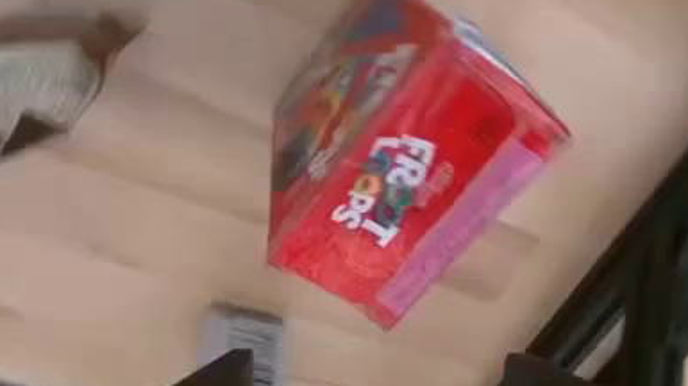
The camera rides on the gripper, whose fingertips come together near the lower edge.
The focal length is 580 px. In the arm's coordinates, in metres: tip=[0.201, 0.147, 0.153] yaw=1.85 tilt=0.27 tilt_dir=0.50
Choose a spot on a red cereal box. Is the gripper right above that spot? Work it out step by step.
Red cereal box: at (404, 145)
Spot straight below the gripper: (366, 240)
Error right in the image ≈ 0.008 m
Error up in the image ≈ 0.024 m
Image right, in the arm's axes = (cos(yaw), sin(yaw)) = (cos(1.85), sin(1.85)) = (-0.276, 0.961)
Image up, in the arm's axes = (-sin(yaw), cos(yaw)) = (-0.961, -0.276)
Move = error right × image right + error up × image up = 0.008 × (-0.276, 0.961) + 0.024 × (-0.961, -0.276) = (-0.025, 0.001) m
Goal = tip + move = (0.201, 0.147) + (-0.025, 0.001) = (0.176, 0.148) m
Distance to move = √((-0.025)² + 0.001²) = 0.025 m
Lined up (within 0.02 m)? 0.025 ≥ 0.02, so no
